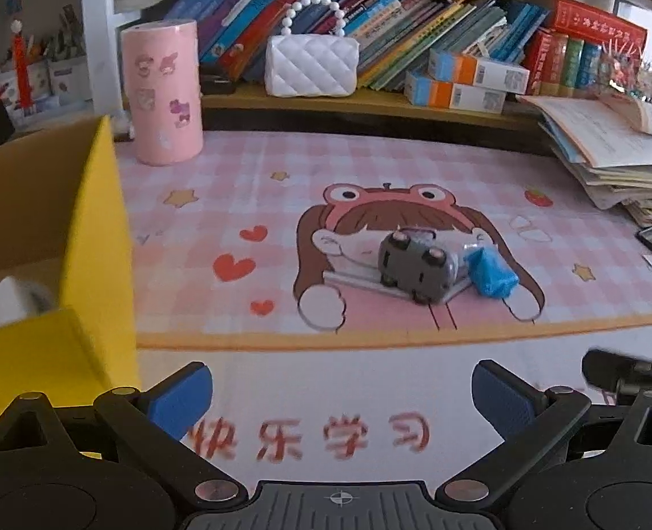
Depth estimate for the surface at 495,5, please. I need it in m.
Approx. 0.565 meters.
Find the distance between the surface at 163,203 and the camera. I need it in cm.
Approx. 40.6 centimeters.
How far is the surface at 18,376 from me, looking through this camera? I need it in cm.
Approx. 13.4 centimeters.
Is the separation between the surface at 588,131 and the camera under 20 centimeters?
No.
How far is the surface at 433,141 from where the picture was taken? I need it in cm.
Approx. 57.0 centimeters.
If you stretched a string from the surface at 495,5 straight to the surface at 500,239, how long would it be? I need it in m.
Approx. 0.449 meters.
